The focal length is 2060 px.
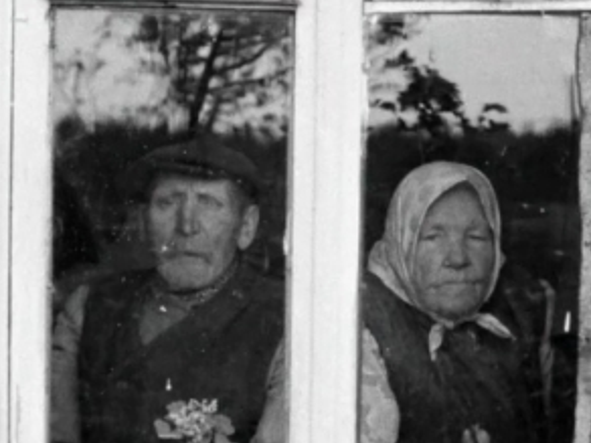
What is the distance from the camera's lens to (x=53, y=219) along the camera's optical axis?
3488mm

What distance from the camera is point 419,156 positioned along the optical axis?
11.5 ft

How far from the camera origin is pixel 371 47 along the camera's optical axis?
138 inches

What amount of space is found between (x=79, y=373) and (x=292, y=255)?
413 millimetres

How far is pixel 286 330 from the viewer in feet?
11.5

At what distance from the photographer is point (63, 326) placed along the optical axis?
3.49m

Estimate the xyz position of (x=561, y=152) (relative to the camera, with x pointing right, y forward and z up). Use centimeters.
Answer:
(45, 351, 12)

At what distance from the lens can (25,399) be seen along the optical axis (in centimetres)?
347

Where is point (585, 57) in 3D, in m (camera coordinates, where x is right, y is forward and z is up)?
(0.50, 3.50, 0.28)

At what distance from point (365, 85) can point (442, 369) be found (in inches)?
19.8

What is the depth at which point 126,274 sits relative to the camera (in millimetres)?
3505

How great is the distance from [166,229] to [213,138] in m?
0.17

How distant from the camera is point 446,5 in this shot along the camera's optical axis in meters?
3.52

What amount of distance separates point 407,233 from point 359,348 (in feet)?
0.70

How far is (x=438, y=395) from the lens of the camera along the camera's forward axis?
11.6 feet

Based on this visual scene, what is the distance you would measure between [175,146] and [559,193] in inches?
26.1

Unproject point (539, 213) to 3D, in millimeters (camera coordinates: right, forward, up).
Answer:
(418, 3519, 14)

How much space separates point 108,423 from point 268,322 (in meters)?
0.32
